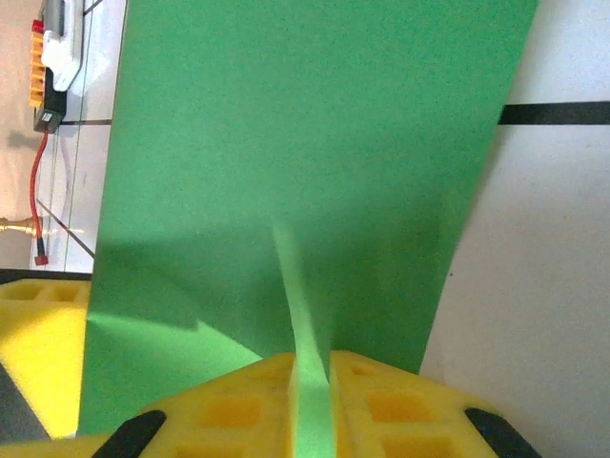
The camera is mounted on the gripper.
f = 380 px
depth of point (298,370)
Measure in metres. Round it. Approximately 0.10 m.
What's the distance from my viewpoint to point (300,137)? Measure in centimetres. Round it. Approximately 10 cm.
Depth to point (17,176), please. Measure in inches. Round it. Approximately 21 in.
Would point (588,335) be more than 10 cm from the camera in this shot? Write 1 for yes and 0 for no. 0
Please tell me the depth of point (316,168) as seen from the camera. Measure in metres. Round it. Approximately 0.10 m.
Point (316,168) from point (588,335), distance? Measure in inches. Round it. Approximately 3 in.
